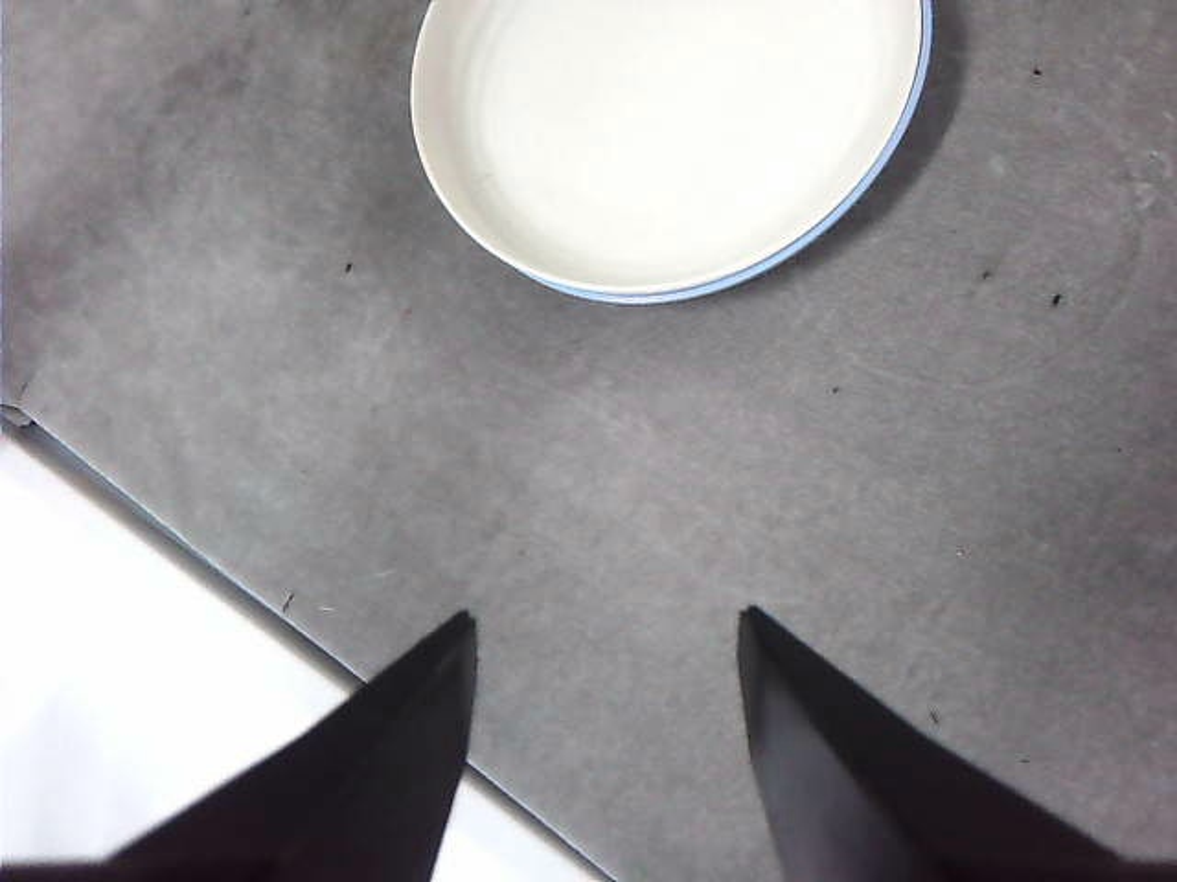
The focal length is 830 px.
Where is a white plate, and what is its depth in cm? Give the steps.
Location: (644, 151)
Endpoints: (420, 151), (891, 151)
Apparent size = 891 - 420 = 471 px
Actual size ≈ 18.7 cm
Distance = focal length * actual size / apparent size = 830 * 18.7 / 471 = 33.0 cm
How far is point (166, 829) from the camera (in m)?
0.07
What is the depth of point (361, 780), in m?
0.08
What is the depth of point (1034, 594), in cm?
27.1
